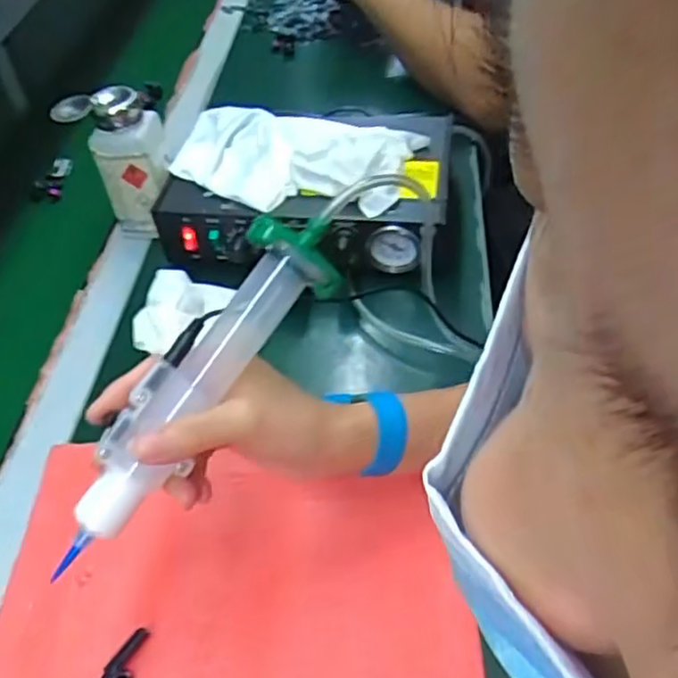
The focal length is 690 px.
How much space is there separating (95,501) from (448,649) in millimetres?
193

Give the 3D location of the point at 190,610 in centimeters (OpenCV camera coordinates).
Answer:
(-8.4, 15.3, 38.7)

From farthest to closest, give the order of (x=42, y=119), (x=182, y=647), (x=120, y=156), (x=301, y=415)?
(x=42, y=119) > (x=120, y=156) > (x=182, y=647) > (x=301, y=415)

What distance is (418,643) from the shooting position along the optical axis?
1.175 ft

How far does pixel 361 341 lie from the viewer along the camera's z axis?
516 millimetres

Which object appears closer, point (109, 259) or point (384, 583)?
point (384, 583)

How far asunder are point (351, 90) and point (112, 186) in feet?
1.500

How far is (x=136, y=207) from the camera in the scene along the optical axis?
59.4 cm

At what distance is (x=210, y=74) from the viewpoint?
92.9cm

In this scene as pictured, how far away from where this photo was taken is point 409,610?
1.214 ft

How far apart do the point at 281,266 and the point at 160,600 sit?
0.207 m

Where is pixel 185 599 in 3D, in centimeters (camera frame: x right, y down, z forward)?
(-8.8, 14.8, 39.2)

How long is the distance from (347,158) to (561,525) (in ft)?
1.564

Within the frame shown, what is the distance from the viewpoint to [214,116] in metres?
0.638

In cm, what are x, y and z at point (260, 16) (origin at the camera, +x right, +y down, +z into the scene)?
(-10.4, -43.0, 91.7)

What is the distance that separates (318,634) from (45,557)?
0.171 m

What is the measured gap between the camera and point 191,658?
0.367 meters

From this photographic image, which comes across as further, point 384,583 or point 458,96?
point 458,96

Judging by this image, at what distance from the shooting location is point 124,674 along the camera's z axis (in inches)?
14.05

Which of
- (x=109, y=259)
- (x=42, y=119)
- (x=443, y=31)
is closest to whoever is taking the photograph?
(x=109, y=259)

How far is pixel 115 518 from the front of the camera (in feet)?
1.038

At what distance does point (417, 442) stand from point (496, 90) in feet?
2.659

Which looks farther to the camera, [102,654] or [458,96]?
[458,96]
